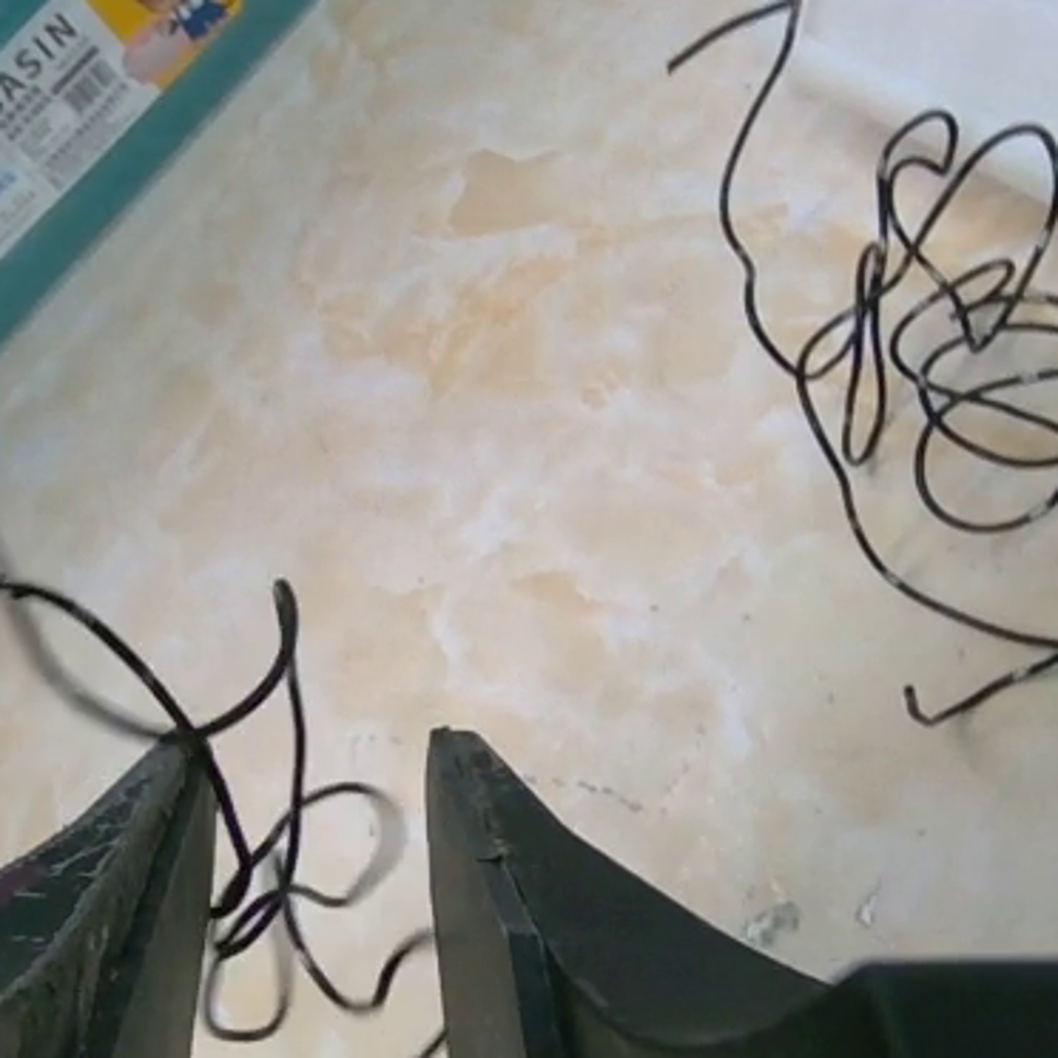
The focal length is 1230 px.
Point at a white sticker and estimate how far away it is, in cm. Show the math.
Pixel: (58, 81)
Opposite edges: (17, 31), (125, 133)
Span in pixels = √((125 − 17)² + (133 − 31)²) = 149 px
Physical span ≈ 4.6 cm
Depth = focal length × physical span ÷ span in pixels = 1230 × 4.6 ÷ 149 = 38.0 cm
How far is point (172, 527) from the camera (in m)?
0.335
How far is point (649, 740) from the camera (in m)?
0.224
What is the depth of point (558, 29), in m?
0.337
